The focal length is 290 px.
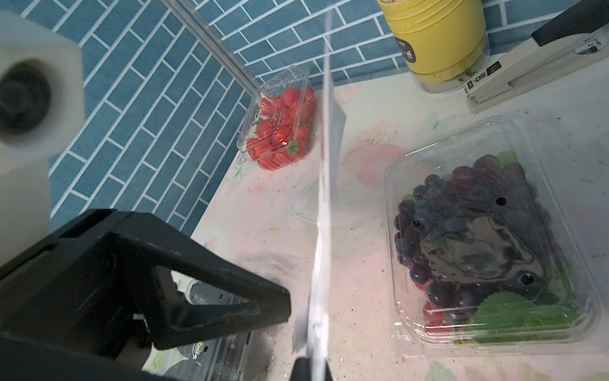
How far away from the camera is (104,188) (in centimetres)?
64.2

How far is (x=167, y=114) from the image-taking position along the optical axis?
719mm

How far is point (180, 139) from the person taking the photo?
74.5 cm

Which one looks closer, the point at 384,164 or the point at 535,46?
the point at 535,46

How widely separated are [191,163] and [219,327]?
0.697 m

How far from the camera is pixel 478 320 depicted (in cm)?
21.7

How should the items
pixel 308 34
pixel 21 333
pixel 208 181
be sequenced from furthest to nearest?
1. pixel 208 181
2. pixel 308 34
3. pixel 21 333

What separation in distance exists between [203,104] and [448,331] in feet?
2.421

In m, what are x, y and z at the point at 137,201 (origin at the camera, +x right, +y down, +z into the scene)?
(-0.397, 0.027, 0.689)

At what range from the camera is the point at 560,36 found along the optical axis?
13.28 inches

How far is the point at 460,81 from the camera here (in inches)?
17.35

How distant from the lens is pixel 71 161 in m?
0.599

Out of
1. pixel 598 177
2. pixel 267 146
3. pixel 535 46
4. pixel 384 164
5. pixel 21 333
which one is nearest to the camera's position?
pixel 21 333

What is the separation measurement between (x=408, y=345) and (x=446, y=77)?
0.350 meters

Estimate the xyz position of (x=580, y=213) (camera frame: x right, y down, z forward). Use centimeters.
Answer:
(27.1, 2.2, 28.5)

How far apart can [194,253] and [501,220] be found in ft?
0.804

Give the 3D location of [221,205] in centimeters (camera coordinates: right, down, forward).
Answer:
(-20.1, 3.6, 70.4)

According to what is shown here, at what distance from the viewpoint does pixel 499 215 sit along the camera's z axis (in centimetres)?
24.7

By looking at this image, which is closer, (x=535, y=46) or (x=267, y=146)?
(x=535, y=46)

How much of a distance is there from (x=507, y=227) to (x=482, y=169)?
6.3 cm

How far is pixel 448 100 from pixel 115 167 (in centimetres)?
68.1

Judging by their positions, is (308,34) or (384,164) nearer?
(384,164)

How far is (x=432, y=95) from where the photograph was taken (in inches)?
18.77
